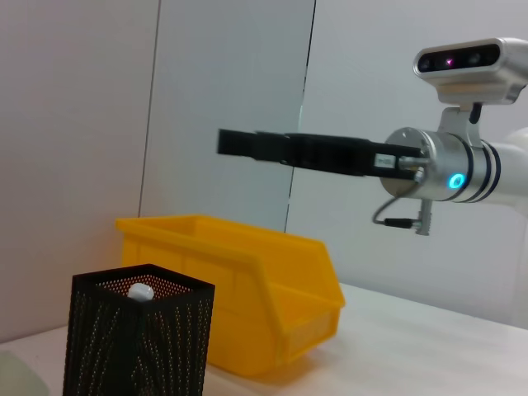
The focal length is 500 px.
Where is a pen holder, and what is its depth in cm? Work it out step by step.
Position in the image: (130, 346)
Edge pixels: (69, 327), (208, 338)
Size in pixels = sqrt((208 - 69)**2 + (338 - 327)**2) = 139 px
Actual size ~ 9.6 cm
Depth = focal length * actual size / size in pixels = 500 * 9.6 / 139 = 34.5 cm
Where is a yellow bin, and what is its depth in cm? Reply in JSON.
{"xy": [259, 257], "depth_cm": 44.7}
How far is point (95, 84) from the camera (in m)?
0.53
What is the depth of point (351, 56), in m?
0.91
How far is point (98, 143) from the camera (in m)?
0.55
